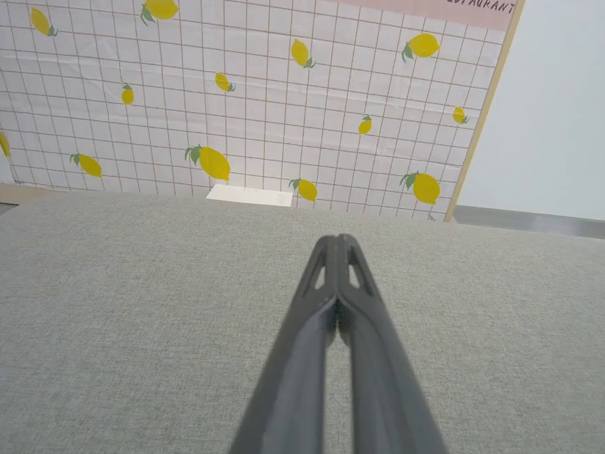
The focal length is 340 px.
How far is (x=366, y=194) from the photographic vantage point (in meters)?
0.966

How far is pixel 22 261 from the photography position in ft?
1.021

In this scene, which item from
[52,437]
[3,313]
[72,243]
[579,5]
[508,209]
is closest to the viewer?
[52,437]

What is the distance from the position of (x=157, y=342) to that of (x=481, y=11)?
0.898 metres

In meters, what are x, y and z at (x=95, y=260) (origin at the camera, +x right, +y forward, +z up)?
(-0.189, 0.318, -0.031)

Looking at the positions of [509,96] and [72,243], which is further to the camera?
[509,96]

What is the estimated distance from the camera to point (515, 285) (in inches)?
12.75

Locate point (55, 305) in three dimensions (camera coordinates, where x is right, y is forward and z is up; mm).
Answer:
(-189, 266, -61)

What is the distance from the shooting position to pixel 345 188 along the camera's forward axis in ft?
3.150

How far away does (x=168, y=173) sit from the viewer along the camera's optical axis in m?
0.968

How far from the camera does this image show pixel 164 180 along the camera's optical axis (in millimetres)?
981

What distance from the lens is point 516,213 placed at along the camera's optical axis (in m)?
1.178

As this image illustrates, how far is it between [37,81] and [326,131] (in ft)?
2.397

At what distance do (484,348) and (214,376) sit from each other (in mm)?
200

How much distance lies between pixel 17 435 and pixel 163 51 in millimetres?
826

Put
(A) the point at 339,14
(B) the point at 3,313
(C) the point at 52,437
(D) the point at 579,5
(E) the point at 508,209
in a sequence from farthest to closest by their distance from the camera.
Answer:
1. (E) the point at 508,209
2. (D) the point at 579,5
3. (A) the point at 339,14
4. (B) the point at 3,313
5. (C) the point at 52,437

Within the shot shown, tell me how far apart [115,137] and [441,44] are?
86.0cm

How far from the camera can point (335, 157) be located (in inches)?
35.94

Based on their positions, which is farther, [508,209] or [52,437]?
[508,209]

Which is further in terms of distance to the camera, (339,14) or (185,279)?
(339,14)

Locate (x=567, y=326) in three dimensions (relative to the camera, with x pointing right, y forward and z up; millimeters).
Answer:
(234, 279, -88)

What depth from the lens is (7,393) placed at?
0.204 m

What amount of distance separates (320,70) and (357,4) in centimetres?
15.9
